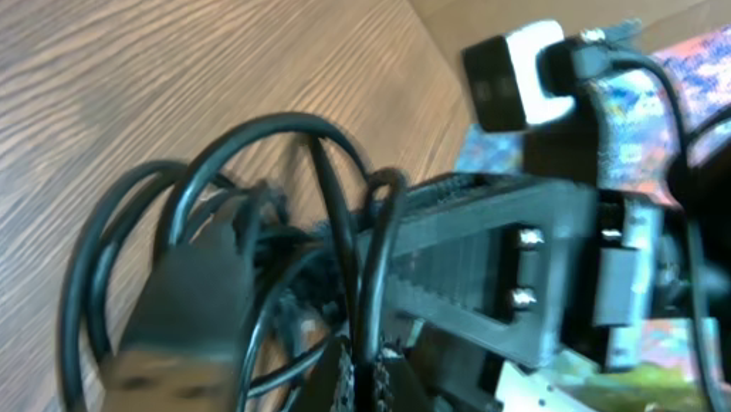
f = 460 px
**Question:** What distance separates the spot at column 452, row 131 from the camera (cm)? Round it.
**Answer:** It's 76 centimeters away.

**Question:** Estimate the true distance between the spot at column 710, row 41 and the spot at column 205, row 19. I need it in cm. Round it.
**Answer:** Around 65 centimeters.

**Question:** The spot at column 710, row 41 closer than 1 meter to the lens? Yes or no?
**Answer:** yes

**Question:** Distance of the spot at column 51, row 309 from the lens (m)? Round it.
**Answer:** 0.31 meters.

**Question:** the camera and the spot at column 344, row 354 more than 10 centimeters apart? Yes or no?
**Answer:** no

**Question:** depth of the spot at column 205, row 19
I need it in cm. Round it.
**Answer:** 45 centimeters or so.

